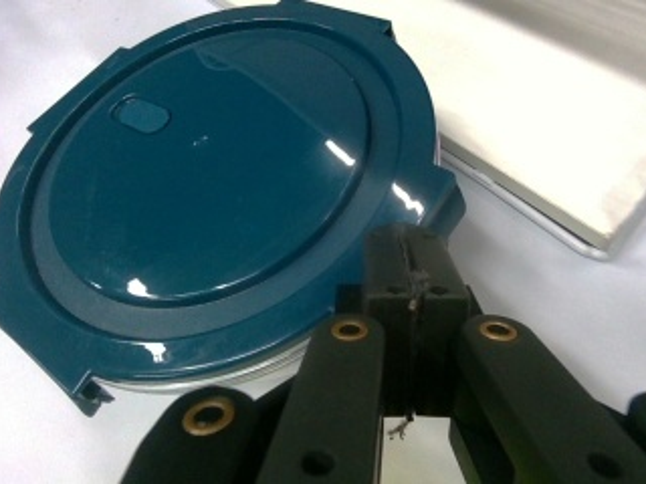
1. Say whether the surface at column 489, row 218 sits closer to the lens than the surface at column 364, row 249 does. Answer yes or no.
No.
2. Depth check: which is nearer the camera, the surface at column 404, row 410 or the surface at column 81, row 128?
The surface at column 404, row 410.
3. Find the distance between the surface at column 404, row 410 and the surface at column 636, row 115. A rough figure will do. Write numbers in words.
Seventeen centimetres.
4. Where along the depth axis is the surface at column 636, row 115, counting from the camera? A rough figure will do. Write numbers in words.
Seventeen centimetres.
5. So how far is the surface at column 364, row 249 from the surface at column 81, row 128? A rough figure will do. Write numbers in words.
Thirteen centimetres.
